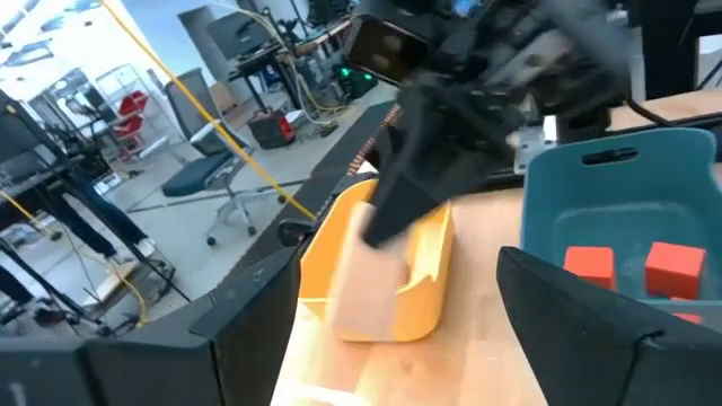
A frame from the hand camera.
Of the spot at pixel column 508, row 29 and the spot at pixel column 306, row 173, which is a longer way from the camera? That would be the spot at pixel column 306, row 173.
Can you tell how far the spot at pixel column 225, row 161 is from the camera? Around 8.9 ft.
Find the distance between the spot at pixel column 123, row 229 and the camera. It's about 8.4 ft away.
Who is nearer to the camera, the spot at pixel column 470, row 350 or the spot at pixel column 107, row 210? The spot at pixel column 470, row 350, it seems.
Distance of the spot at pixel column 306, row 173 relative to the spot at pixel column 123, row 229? Best guess: 4.7 ft.
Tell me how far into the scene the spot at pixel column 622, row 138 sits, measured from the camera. Maybe 1.1 ft.
